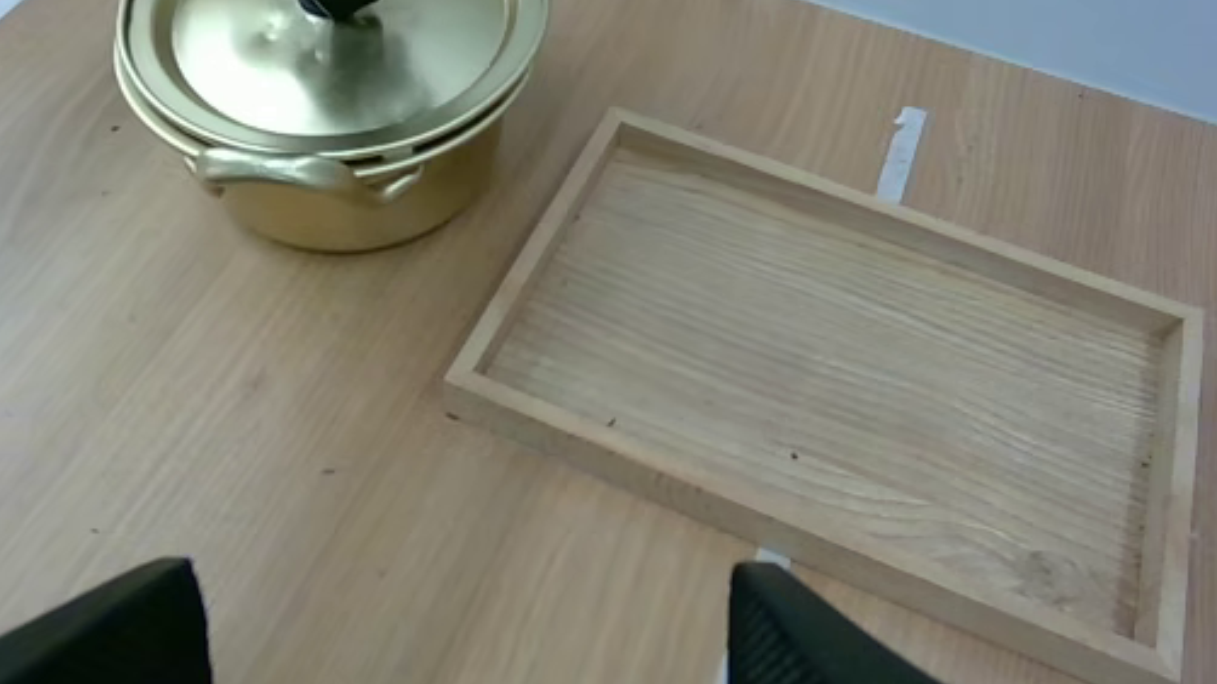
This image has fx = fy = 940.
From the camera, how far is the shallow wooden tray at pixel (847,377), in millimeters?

Somewhere near 367 millimeters.

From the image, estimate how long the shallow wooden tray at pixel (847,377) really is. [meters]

0.259 meters or so.

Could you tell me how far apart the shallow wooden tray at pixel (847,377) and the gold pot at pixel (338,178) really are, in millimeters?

Around 204 millimeters, point to point.

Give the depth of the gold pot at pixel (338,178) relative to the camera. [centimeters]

Around 31.2 centimeters.

